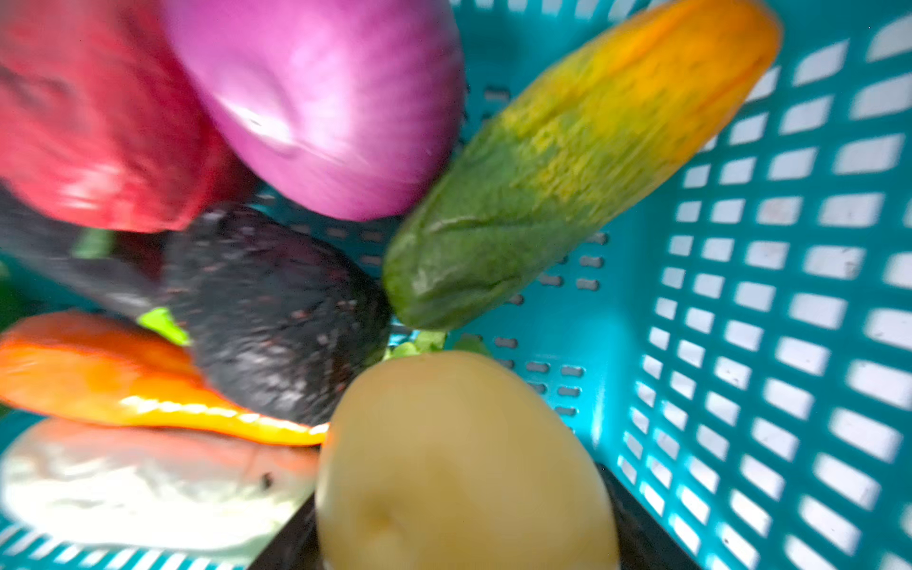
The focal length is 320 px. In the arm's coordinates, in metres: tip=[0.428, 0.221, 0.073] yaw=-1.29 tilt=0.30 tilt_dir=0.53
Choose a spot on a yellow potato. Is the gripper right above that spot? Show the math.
Yellow potato: at (460, 479)
Where the gripper would land: (461, 467)
Error right in the picture: about 0.003 m
Error up in the picture: about 0.023 m, ignoring height (the point only appears below the landing spot because of the viewpoint)
Picture right, in the arm's axes = (cos(yaw), sin(yaw)) = (cos(-1.29), sin(-1.29)) = (0.277, -0.961)
Picture up, in the arm's axes = (-sin(yaw), cos(yaw)) = (0.961, 0.277)
Move = error right * picture right + error up * picture up = 0.003 * (0.277, -0.961) + 0.023 * (0.961, 0.277) = (0.023, 0.003) m
New position = tip + move = (0.428, 0.221) + (0.023, 0.003) = (0.451, 0.224) m
Distance to move = sqrt(0.023^2 + 0.003^2) = 0.023 m
Lined up (within 0.02 m)? 0.023 >= 0.02, so no
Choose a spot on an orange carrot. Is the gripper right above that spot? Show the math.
Orange carrot: at (87, 366)
Where the gripper would land: (461, 467)
Error right in the picture: about -0.132 m
Error up in the picture: about 0.023 m
Picture right, in the arm's axes = (cos(yaw), sin(yaw)) = (cos(-1.29), sin(-1.29)) = (0.277, -0.961)
Picture up, in the arm's axes = (-sin(yaw), cos(yaw)) = (0.961, 0.277)
Move = error right * picture right + error up * picture up = -0.132 * (0.277, -0.961) + 0.023 * (0.961, 0.277) = (-0.014, 0.133) m
New position = tip + move = (0.428, 0.221) + (-0.014, 0.133) = (0.414, 0.354) m
Distance to move = sqrt((-0.014)^2 + 0.133^2) = 0.134 m
Lined up (within 0.02 m)? 0.134 >= 0.02, so no
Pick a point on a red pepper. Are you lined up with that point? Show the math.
Red pepper: at (115, 153)
Where the gripper would land: (461, 467)
Error right in the picture: about -0.091 m
Error up in the picture: about 0.086 m
Picture right, in the arm's axes = (cos(yaw), sin(yaw)) = (cos(-1.29), sin(-1.29)) = (0.277, -0.961)
Picture up, in the arm's axes = (-sin(yaw), cos(yaw)) = (0.961, 0.277)
Move = error right * picture right + error up * picture up = -0.091 * (0.277, -0.961) + 0.086 * (0.961, 0.277) = (0.057, 0.111) m
New position = tip + move = (0.428, 0.221) + (0.057, 0.111) = (0.485, 0.332) m
Distance to move = sqrt(0.057^2 + 0.111^2) = 0.125 m
Lined up (within 0.02 m)? 0.125 >= 0.02, so no
